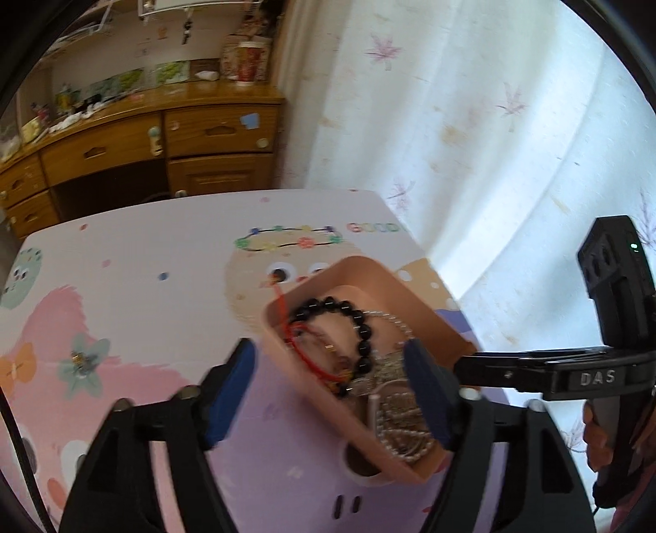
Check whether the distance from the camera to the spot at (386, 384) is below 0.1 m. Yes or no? No.
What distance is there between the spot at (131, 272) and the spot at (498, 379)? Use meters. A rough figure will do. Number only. 0.34
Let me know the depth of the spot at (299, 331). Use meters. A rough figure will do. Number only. 0.22
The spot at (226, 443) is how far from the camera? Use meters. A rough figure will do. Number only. 0.15
